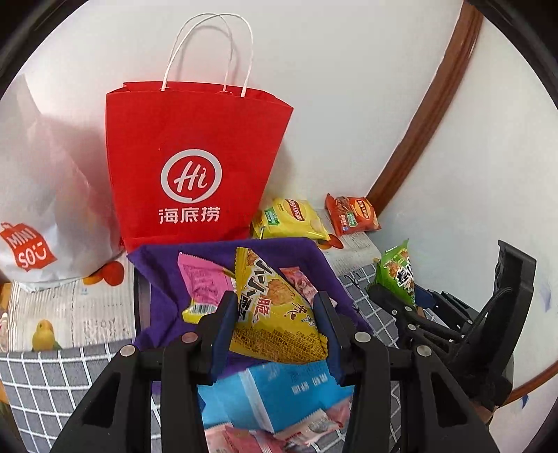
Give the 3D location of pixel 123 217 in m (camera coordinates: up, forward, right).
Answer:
(0.036, 0.252, -0.217)

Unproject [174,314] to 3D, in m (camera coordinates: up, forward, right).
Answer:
(-0.101, 0.269, -0.142)

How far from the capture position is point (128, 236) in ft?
0.92

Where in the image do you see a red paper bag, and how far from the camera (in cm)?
(195, 164), 24.9 cm

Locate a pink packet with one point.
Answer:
(202, 282)

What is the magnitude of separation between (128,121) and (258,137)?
0.536 ft

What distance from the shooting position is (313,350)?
8.6 centimetres

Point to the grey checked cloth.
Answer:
[42, 376]

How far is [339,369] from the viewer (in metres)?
0.07

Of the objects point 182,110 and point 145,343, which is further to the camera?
point 145,343

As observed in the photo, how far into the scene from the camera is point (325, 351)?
3.33 inches

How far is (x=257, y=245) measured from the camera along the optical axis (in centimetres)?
39.1

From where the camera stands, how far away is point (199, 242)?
13.74 inches

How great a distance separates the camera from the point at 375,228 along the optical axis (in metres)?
0.62

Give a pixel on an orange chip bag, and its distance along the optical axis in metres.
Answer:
[352,214], 0.564 metres

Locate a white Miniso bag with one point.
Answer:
(38, 195)

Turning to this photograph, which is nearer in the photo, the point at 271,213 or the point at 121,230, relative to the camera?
the point at 121,230

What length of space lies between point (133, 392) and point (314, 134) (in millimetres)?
483

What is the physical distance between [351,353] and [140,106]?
0.27m

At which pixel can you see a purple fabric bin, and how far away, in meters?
(164, 307), 0.269 meters

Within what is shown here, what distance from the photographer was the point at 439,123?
1.359 feet

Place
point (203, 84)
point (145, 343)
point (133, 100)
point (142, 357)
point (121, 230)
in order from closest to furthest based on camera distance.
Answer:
point (142, 357), point (133, 100), point (145, 343), point (203, 84), point (121, 230)

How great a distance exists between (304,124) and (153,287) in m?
0.41
